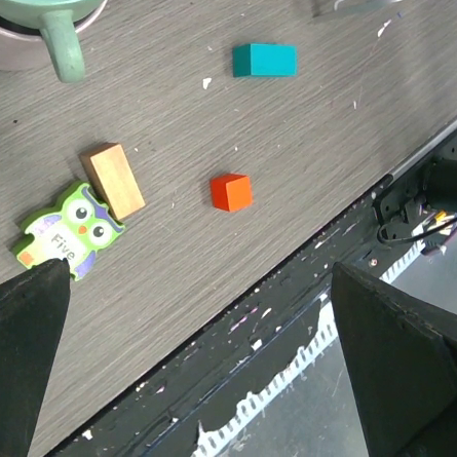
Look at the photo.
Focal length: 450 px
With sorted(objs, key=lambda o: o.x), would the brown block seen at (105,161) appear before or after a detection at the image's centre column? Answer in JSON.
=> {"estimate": "before"}
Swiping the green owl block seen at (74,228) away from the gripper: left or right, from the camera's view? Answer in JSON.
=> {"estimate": "left"}
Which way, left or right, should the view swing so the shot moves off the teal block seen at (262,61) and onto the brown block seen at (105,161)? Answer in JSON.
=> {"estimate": "left"}
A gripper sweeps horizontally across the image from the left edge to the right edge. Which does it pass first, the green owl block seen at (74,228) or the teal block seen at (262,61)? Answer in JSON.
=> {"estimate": "the green owl block"}
